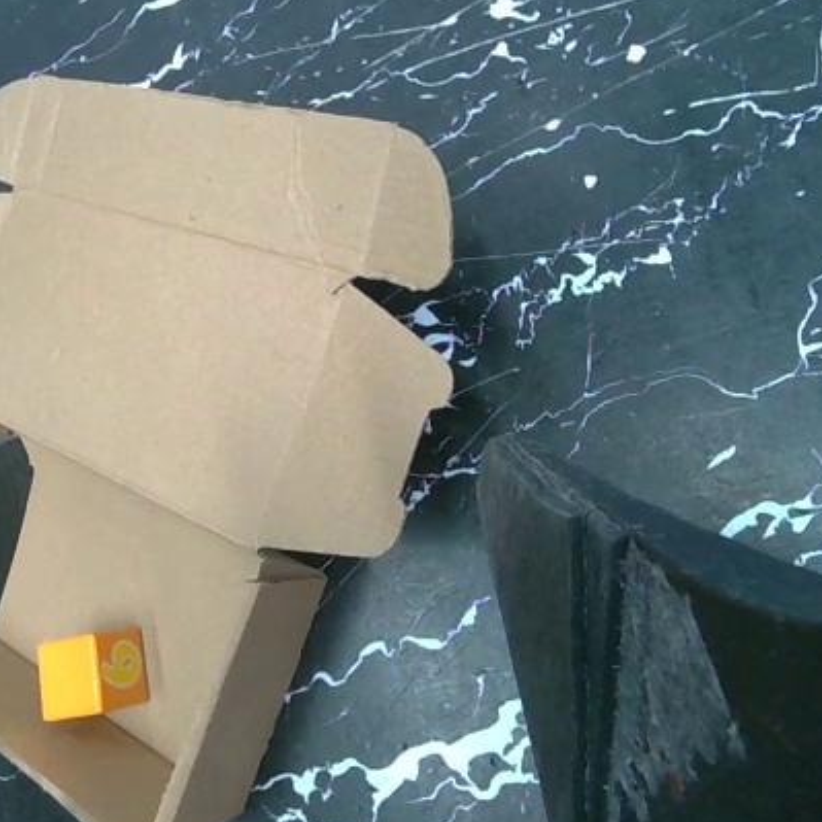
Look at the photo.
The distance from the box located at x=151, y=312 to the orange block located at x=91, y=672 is 13 centimetres.
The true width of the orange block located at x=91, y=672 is 4 centimetres.
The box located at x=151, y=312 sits 29 centimetres from the camera.
